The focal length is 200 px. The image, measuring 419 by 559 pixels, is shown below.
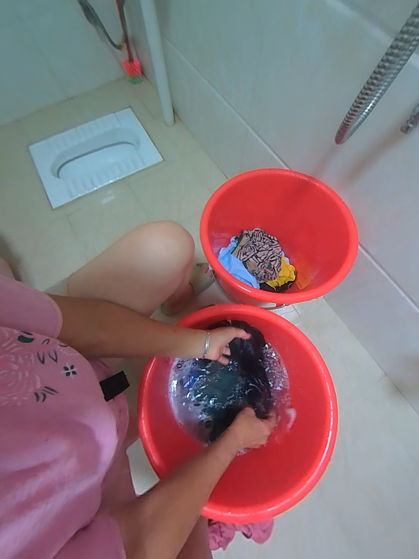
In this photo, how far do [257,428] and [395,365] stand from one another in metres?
0.520

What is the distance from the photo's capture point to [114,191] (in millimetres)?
949

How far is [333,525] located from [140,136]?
170.5 centimetres

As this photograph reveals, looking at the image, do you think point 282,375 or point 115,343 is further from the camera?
point 282,375

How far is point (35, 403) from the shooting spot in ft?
0.625

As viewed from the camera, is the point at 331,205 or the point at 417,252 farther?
the point at 331,205

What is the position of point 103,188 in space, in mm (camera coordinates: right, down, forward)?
(-491, -421, 947)

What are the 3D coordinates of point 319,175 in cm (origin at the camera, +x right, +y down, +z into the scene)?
(29.0, -27.4, 54.0)

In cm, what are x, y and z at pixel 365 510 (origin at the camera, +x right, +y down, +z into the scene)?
(46.8, 69.3, 61.3)

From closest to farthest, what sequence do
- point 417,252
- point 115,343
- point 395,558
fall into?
point 115,343, point 417,252, point 395,558

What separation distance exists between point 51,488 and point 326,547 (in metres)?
0.866

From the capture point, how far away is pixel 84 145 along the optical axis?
107.0 centimetres

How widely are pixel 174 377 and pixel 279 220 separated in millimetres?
574

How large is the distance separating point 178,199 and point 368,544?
1382 mm

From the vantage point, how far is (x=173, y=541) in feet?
0.809

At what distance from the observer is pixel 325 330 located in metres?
0.749

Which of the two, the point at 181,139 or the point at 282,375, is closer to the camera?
the point at 282,375

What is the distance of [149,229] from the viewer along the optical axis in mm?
329

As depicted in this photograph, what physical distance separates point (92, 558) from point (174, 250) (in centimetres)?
34.2

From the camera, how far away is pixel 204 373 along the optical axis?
1.722 feet

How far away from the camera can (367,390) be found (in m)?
0.693

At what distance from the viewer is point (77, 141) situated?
105.5cm

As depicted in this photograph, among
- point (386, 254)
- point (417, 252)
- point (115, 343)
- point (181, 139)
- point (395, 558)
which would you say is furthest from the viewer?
point (181, 139)
